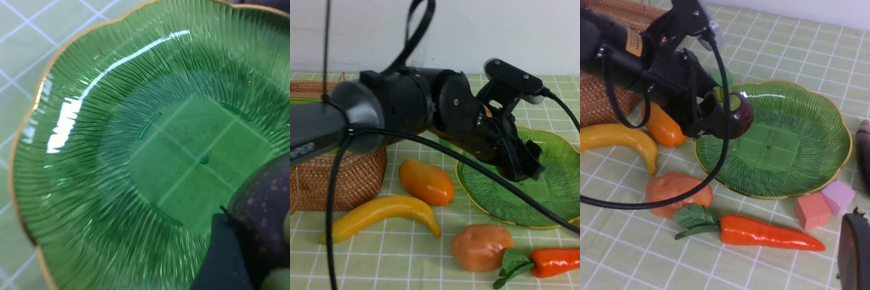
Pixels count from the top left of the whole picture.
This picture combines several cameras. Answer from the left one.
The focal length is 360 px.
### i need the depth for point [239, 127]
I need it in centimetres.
Roughly 27 centimetres.

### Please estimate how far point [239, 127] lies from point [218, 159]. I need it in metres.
Roughly 0.03 metres.

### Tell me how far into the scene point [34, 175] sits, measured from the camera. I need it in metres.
Roughly 0.24 metres.

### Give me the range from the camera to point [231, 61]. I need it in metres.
Roughly 0.28 metres.

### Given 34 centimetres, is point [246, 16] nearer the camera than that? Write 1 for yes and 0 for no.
1

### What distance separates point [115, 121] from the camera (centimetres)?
Roughly 27 centimetres.

